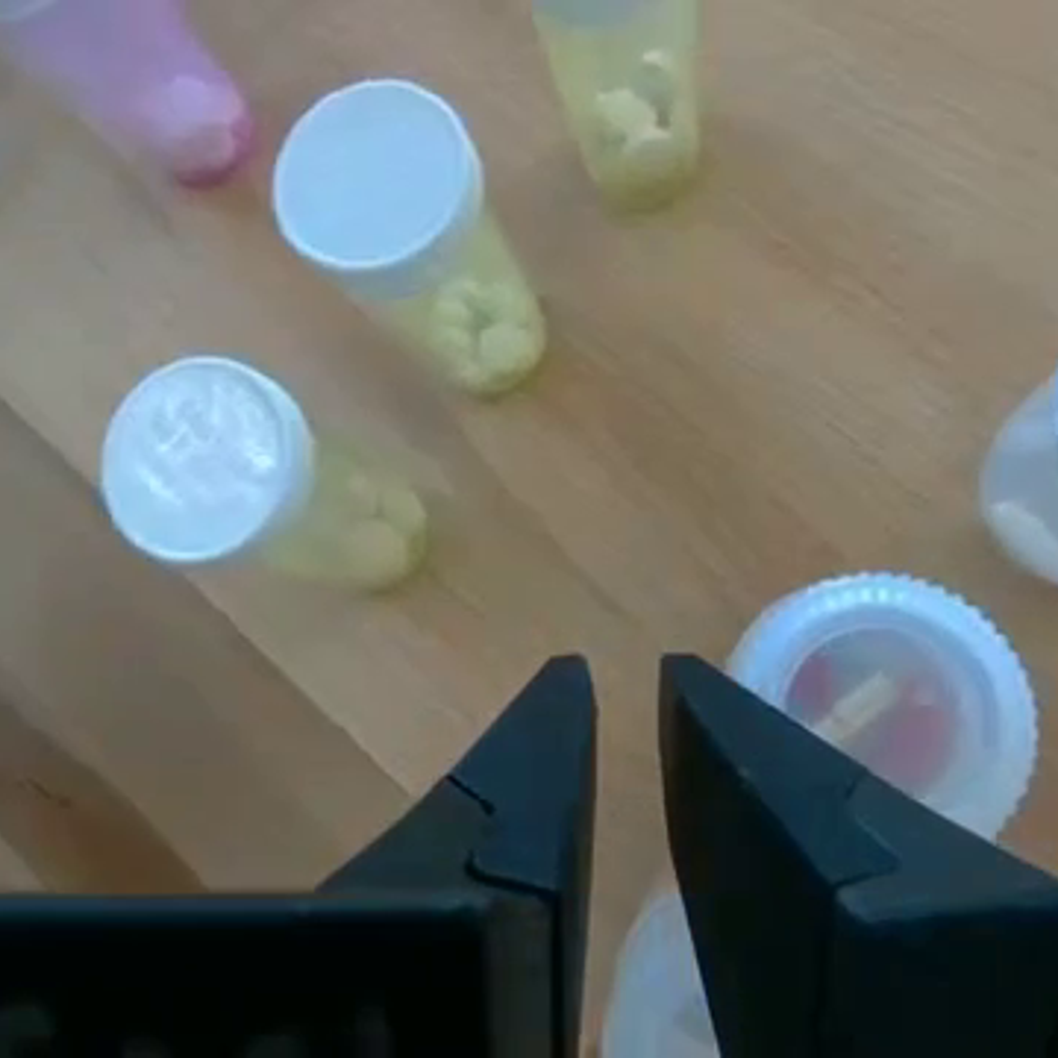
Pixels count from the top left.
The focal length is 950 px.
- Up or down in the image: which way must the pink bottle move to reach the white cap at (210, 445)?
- down
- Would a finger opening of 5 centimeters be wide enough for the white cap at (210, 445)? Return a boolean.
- true
